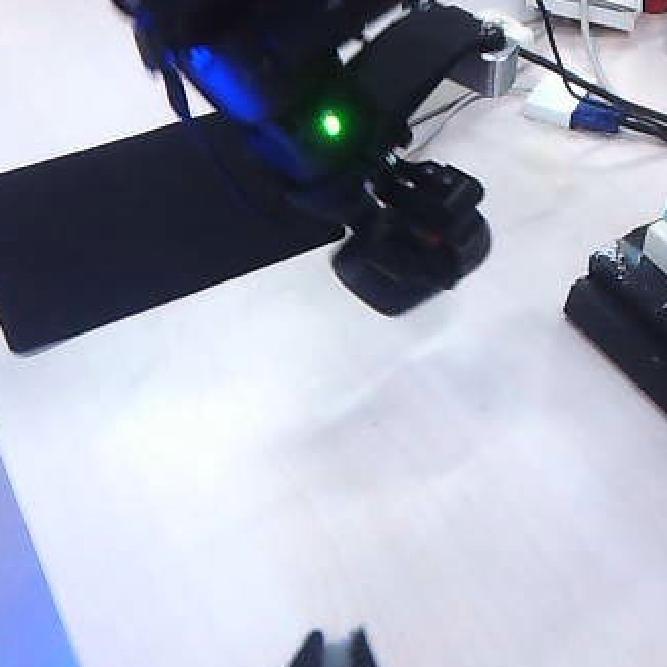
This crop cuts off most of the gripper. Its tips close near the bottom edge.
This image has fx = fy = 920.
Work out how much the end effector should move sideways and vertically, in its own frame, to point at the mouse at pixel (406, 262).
left: 0.005 m / down: 0.139 m
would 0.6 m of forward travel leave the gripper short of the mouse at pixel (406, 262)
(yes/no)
no
